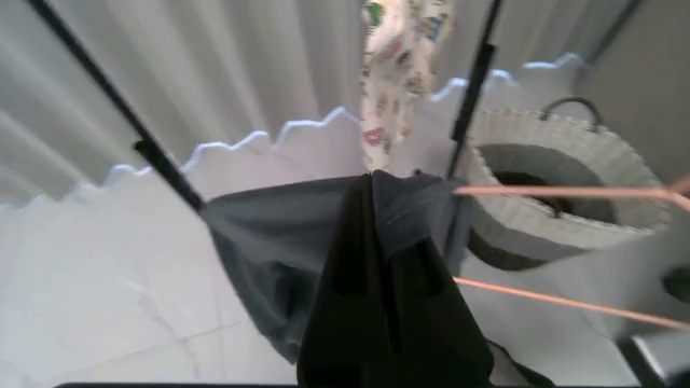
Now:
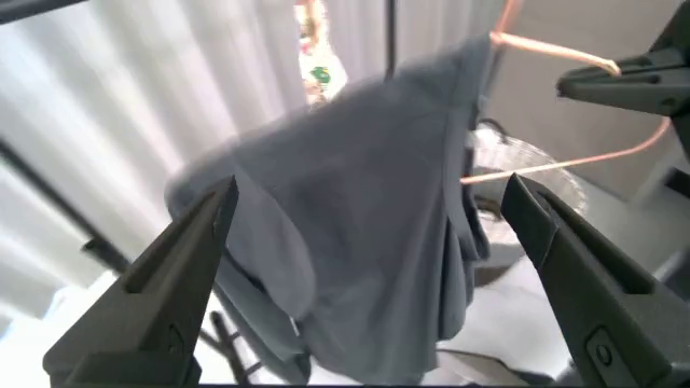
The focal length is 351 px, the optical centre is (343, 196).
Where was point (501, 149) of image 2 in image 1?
[588, 137]
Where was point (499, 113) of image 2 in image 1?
[598, 90]
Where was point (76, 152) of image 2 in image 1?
[142, 36]
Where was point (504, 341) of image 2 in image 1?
[516, 329]
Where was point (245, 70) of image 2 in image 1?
out of view
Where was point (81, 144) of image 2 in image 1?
[148, 29]
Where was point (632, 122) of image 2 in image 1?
out of view
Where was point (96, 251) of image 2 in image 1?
[144, 152]
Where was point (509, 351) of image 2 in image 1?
[517, 341]
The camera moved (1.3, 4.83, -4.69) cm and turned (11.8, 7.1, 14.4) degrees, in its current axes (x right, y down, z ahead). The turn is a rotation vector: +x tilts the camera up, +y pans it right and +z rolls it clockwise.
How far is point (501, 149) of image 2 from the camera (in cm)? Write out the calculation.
In image 1: (588, 137)
Lens distortion: small
With the camera's turn undone = (588, 137) rotated by (-11.8, -7.1, -14.4) degrees = (512, 163)
Parallax in y = 163 − 149 = 14 px
Pixels from centre = 163 − 196 = -33 px
Depth = (focal length × move down − pixels from centre × move ahead) ÷ parallax = (351 × 4.83 − (-33) × (-4.69)) ÷ 14 = (1695.33 − 154.77) ÷ 14 = 1540.56 ÷ 14 = 110.0 cm
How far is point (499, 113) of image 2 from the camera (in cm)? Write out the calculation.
In image 1: (598, 90)
Lens distortion: small
With the camera's turn undone = (598, 90) rotated by (-11.8, -7.1, -14.4) degrees = (505, 122)
Parallax in y = 122 − 113 = 9 px, too small to triangulate
Depth ≈ 179.4 cm
